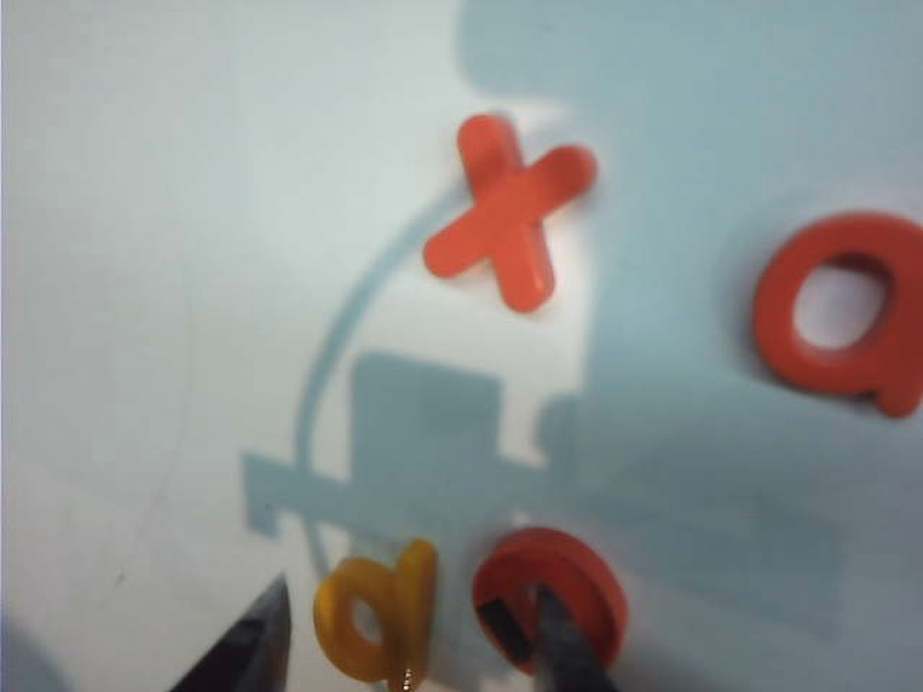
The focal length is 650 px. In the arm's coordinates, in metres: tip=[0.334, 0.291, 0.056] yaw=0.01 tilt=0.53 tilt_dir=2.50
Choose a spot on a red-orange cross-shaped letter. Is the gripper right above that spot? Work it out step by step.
Red-orange cross-shaped letter: pixel (508, 212)
Where the gripper would land: (469, 533)
Error right in the image ≈ 0.009 m
Error up in the image ≈ 0.055 m
Image right, in the arm's axes = (cos(yaw), sin(yaw)) = (cos(0.01), sin(0.01)) = (1.000, 0.010)
Image up, in the arm's axes = (-sin(yaw), cos(yaw)) = (-0.010, 1.000)
Move = error right × image right + error up × image up = 0.009 × (1.000, 0.010) + 0.055 × (-0.010, 1.000) = (0.008, 0.055) m
Goal = tip + move = (0.334, 0.291) + (0.008, 0.055) = (0.342, 0.346) m
Distance to move = √(0.008² + 0.055²) = 0.056 m
Lined up (within 0.02 m)? 0.056 ≥ 0.02, so no
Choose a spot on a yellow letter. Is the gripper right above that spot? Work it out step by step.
Yellow letter: pixel (378, 613)
Where the gripper would land: (469, 533)
Error right in the image ≈ -0.017 m
Error up in the image ≈ -0.019 m
Image right, in the arm's axes = (cos(yaw), sin(yaw)) = (cos(0.01), sin(0.01)) = (1.000, 0.010)
Image up, in the arm's axes = (-sin(yaw), cos(yaw)) = (-0.010, 1.000)
Move = error right × image right + error up × image up = -0.017 × (1.000, 0.010) + (-0.019) × (-0.010, 1.000) = (-0.017, -0.019) m
Goal = tip + move = (0.334, 0.291) + (-0.017, -0.019) = (0.317, 0.272) m
Distance to move = √((-0.017)² + (-0.019)²) = 0.025 m
Lined up (within 0.02 m)? 0.025 ≥ 0.02, so no
